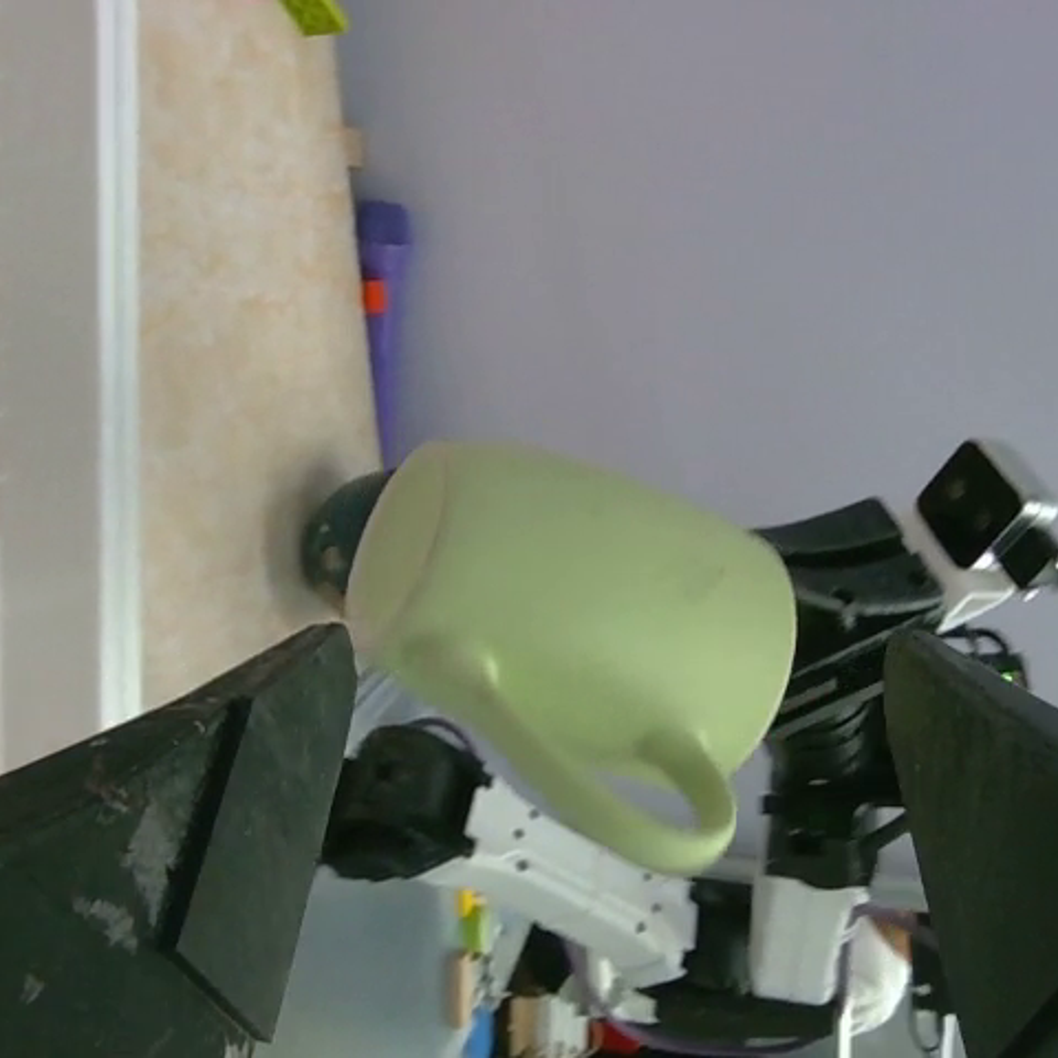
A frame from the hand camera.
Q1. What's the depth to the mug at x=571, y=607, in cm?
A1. Roughly 23.7cm.

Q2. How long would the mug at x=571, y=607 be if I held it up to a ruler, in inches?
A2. I'd guess 4.7in.

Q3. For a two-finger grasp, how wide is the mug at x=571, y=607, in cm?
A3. About 8.2cm, judging by the image.

